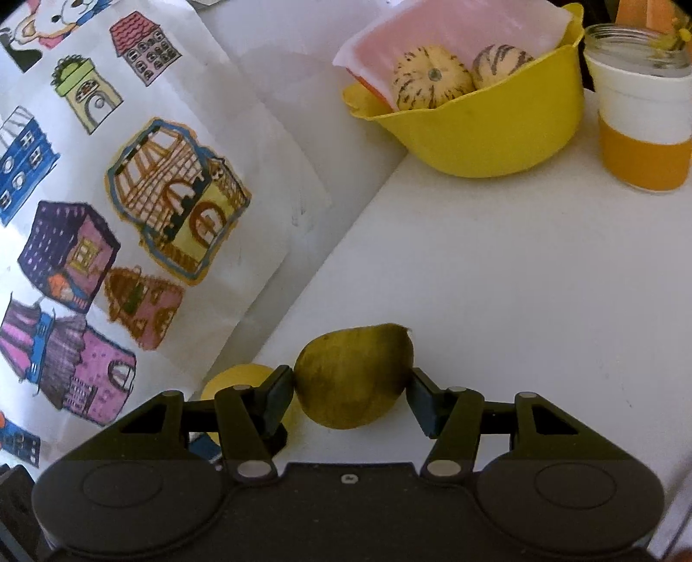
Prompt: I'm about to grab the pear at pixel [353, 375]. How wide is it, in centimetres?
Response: The physical width of the pear at pixel [353, 375] comes out to 4.8 centimetres.

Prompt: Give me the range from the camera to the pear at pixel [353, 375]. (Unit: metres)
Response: Along the camera's viewing axis, the pear at pixel [353, 375] is 0.120 metres out.

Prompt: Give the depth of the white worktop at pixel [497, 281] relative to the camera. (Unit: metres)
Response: The white worktop at pixel [497, 281] is at a depth of 0.181 metres.

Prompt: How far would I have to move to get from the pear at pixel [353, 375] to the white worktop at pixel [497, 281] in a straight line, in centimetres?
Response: The vector from the pear at pixel [353, 375] to the white worktop at pixel [497, 281] has a length of 11.4 centimetres.

